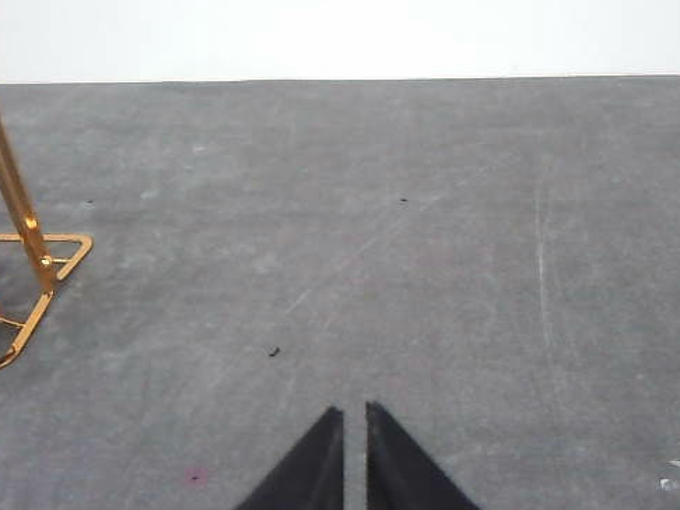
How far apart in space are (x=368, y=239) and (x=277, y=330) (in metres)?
0.103

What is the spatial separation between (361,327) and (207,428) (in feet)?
0.312

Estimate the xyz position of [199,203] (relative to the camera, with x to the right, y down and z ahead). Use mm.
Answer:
(-100, -37, 452)

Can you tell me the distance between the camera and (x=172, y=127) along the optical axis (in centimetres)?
58.1

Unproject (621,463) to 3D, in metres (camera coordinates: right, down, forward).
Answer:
(0.112, 0.083, 0.248)

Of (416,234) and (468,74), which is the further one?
(468,74)

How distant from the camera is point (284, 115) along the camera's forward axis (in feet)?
1.979

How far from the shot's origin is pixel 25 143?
560 mm

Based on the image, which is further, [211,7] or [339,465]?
[211,7]

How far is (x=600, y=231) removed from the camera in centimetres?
40.1

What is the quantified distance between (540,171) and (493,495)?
0.997 ft

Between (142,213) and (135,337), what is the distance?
0.140 meters

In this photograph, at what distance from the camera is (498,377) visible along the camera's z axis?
291mm

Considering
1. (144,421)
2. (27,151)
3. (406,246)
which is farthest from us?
(27,151)

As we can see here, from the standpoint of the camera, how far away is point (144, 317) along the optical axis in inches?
13.38

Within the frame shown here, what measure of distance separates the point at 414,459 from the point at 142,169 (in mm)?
451

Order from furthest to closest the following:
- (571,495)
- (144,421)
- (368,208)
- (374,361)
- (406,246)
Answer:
(368,208), (406,246), (374,361), (144,421), (571,495)

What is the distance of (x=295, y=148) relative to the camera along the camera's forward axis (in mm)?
534

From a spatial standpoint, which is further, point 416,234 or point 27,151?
point 27,151

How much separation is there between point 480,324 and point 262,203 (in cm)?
19.2

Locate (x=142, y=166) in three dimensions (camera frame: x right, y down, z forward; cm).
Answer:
(-15.7, -7.0, 50.8)

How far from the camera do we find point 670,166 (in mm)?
478

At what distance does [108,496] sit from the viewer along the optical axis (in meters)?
0.243
